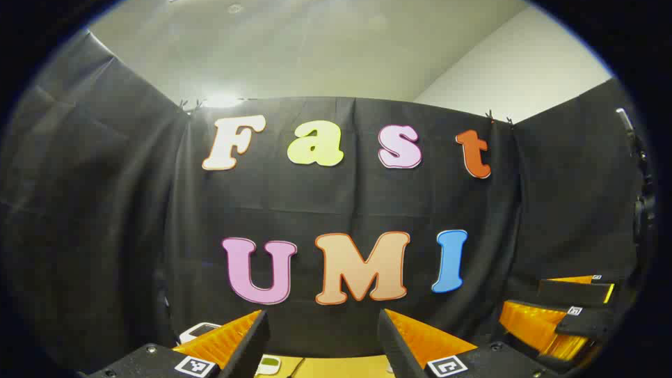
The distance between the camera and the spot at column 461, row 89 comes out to 131.9 centimetres.
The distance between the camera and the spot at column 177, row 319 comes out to 61.4 centimetres.
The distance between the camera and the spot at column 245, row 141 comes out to 87.7 centimetres.
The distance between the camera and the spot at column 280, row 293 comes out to 70.1 centimetres.
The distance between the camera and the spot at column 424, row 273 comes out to 74.2 centimetres.
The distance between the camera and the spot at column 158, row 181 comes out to 72.8 centimetres.
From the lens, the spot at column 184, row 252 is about 73.0 centimetres away.
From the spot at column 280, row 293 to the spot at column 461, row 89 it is 183.7 centimetres.
